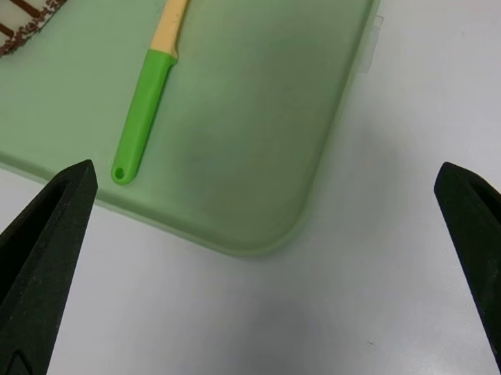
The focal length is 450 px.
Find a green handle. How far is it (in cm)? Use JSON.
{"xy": [158, 62], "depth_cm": 24.6}
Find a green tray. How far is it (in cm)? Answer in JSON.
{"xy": [27, 110], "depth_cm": 28.4}
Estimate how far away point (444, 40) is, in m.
0.219
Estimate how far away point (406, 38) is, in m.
0.224
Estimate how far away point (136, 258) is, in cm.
25.5
